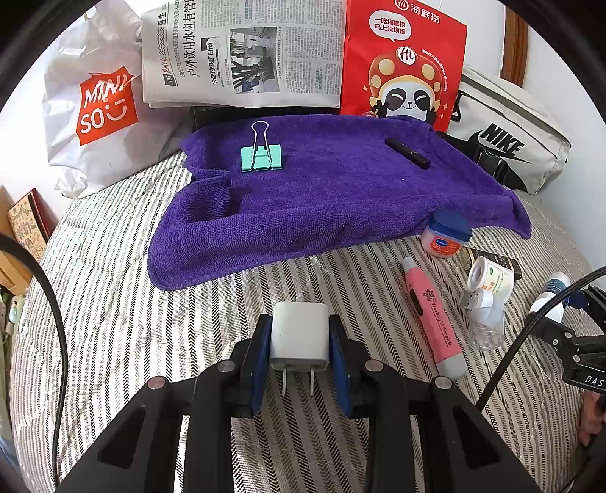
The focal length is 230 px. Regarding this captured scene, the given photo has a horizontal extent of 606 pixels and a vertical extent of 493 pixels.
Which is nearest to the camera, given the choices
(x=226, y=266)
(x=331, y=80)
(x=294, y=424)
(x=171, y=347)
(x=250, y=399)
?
(x=250, y=399)

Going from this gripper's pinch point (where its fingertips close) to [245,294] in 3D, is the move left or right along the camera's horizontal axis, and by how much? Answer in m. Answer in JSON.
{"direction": "left", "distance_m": 0.032}

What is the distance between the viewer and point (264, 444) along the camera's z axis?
85 mm

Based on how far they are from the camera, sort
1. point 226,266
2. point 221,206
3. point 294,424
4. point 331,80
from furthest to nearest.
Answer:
point 331,80 → point 221,206 → point 226,266 → point 294,424

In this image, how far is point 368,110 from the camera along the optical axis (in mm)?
285

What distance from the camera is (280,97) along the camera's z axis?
0.241 metres

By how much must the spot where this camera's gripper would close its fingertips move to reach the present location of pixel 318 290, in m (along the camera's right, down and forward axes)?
(0.012, -0.018, 0.011)

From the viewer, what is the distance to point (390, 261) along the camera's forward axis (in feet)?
0.514

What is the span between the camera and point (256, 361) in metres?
0.079

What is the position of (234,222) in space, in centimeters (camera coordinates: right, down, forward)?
(-3.6, -2.3, 12.4)

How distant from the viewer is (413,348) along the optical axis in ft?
0.383

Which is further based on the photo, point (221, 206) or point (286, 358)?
point (221, 206)

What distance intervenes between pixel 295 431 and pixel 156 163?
338 mm

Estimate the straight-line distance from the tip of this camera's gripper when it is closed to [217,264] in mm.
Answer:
60

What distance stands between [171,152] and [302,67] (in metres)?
0.215

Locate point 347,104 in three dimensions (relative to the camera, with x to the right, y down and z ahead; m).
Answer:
(0.071, -0.232, 0.279)

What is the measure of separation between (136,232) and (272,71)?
9.77 inches

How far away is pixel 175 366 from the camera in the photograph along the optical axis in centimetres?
10.7

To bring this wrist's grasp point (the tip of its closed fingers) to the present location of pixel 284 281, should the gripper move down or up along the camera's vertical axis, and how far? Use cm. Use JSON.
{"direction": "up", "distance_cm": 2.4}

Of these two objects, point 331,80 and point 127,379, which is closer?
point 127,379

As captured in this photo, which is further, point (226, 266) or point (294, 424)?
point (226, 266)

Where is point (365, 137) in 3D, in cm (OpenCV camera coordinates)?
(9.5, -17.7, 28.4)

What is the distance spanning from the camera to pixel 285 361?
9.4 cm

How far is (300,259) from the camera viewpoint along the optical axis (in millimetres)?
156

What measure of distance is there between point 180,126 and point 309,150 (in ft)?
0.612

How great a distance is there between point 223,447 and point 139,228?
7.88 inches

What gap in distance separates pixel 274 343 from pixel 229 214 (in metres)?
0.109
